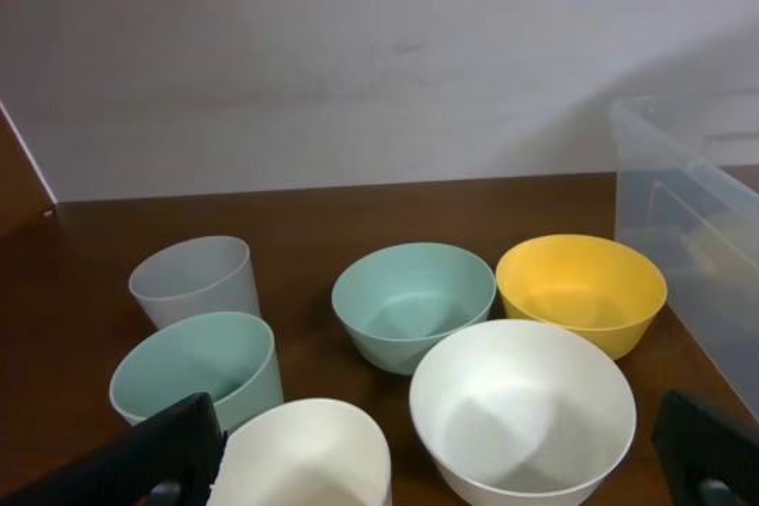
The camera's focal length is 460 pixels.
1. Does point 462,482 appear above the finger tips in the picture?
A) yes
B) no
B) no
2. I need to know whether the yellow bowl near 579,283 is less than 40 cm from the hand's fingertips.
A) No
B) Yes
B) Yes
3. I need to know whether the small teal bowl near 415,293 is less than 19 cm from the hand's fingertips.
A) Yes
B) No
B) No
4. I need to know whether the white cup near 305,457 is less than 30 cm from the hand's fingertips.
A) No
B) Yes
B) Yes
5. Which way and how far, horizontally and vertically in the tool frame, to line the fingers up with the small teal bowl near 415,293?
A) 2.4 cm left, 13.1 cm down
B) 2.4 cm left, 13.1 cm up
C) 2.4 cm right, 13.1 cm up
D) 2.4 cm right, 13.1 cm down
A) 2.4 cm left, 13.1 cm down
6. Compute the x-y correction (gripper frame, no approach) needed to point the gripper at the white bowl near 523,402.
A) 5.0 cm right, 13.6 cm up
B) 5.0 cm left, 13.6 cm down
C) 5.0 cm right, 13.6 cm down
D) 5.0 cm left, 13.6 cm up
C) 5.0 cm right, 13.6 cm down
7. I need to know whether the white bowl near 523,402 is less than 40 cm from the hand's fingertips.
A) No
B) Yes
B) Yes
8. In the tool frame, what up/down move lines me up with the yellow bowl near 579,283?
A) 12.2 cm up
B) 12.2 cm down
B) 12.2 cm down
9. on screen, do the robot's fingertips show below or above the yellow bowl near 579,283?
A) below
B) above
A) below
